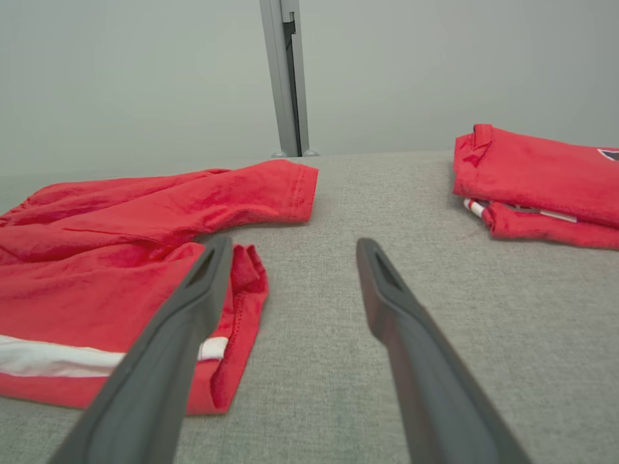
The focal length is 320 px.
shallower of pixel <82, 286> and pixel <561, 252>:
Pixel <82, 286>.
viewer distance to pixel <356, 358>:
17.3 cm.
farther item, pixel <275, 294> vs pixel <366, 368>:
Pixel <275, 294>.
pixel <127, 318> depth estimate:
18.9 cm.
